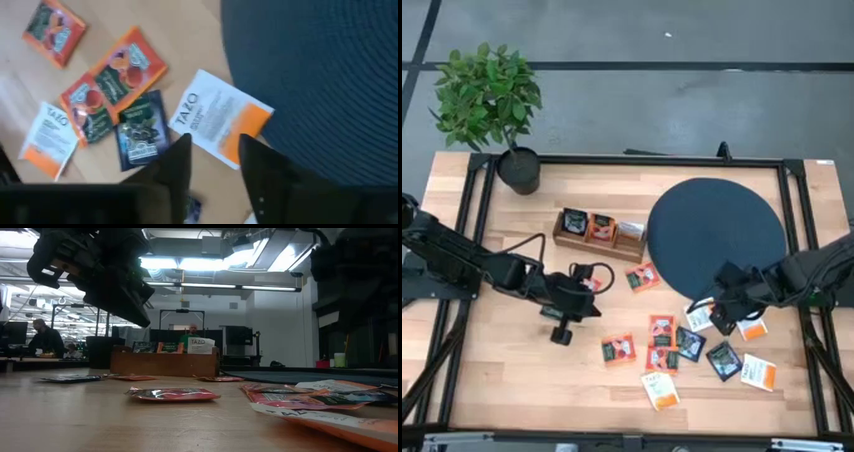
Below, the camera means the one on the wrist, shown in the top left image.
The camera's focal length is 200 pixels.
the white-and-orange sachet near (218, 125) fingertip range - 0.085 meters
